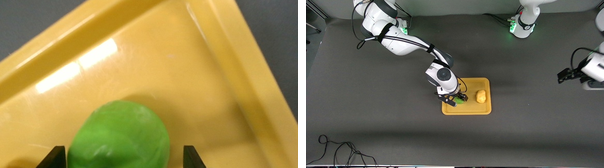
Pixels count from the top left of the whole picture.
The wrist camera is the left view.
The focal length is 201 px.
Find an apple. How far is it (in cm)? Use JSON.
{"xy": [119, 153], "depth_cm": 12.3}
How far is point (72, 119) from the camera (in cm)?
19.7
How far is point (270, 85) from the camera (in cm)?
13.7
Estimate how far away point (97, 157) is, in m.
0.124
